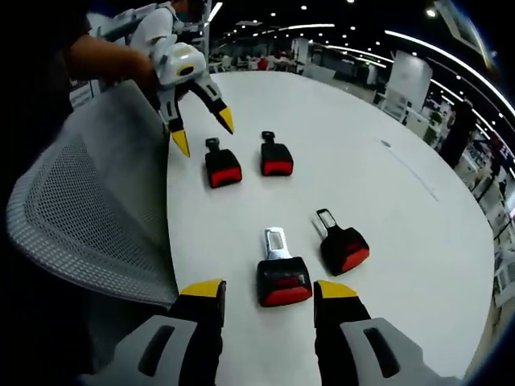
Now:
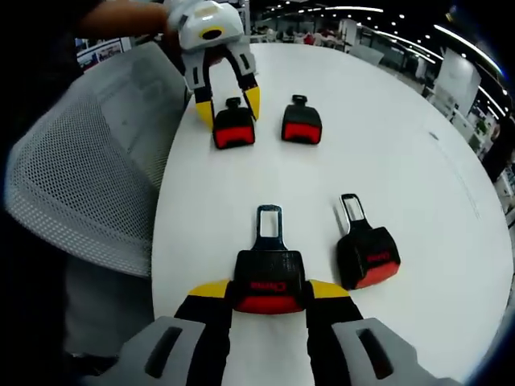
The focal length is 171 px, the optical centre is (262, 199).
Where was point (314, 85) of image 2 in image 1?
[277, 118]
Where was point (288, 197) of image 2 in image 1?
[277, 220]
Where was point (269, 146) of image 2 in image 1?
[254, 182]
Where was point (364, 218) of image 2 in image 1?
[335, 224]
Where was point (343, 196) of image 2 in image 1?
[317, 211]
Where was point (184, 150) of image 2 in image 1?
[181, 191]
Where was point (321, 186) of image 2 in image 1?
[299, 208]
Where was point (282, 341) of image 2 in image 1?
[301, 323]
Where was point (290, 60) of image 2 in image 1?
[251, 92]
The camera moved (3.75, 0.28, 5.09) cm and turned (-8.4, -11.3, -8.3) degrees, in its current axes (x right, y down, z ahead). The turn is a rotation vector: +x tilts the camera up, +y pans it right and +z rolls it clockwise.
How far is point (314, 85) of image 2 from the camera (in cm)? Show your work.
Match in image 1: (277, 118)
Lens distortion: too large to triangulate
Estimated depth ~ 35.6 cm
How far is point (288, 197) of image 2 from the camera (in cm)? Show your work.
Match in image 1: (277, 220)
Lens distortion: small
Corrected for the turn = (277, 220) rotated by (8.4, 11.3, 8.3) degrees = (310, 200)
Disparity in x = 310 - 288 = 22 px
Pixels from centre = 310 - 262 = 48 px
Depth = (focal length * move right - pixels from centre * move ahead) / disparity = (171 * 3.75 - 48 * 5.09) / 22 = (641.25 - 244.32) / 22 = 396.93 / 22 = 18.0 cm
